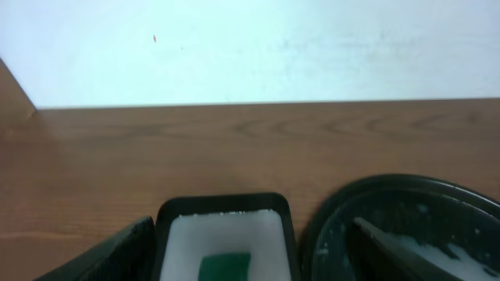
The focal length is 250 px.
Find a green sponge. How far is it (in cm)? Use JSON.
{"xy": [224, 268], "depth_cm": 31.1}
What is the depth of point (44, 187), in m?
0.450
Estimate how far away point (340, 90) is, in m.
0.611
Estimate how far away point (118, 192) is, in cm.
44.0
